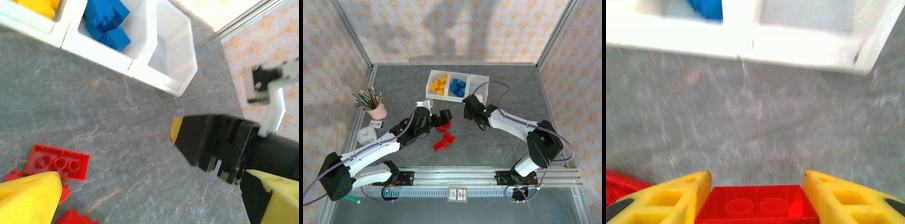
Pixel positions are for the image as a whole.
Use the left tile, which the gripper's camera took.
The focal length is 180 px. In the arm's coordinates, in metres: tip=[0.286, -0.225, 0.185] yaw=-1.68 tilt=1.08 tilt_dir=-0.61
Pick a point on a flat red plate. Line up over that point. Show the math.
Flat red plate: at (57, 162)
Going straight down, the gripper lands at: (52, 190)
Gap right in the picture: about -0.004 m
Gap up in the picture: about 0.029 m
Picture right, in the arm's axes = (cos(yaw), sin(yaw)) = (cos(-1.68), sin(-1.68)) = (-0.109, -0.994)
Picture up, in the arm's axes = (-sin(yaw), cos(yaw)) = (0.994, -0.109)
Move = gap right * picture right + gap up * picture up = -0.004 * (-0.109, -0.994) + 0.029 * (0.994, -0.109) = (0.029, 0.001) m
New position = tip + move = (0.286, -0.225) + (0.029, 0.001) = (0.315, -0.224) m
Distance to move = sqrt(0.029^2 + 0.001^2) = 0.029 m
Lined up before the move (within 0.02 m)? 0.029 >= 0.02, so no
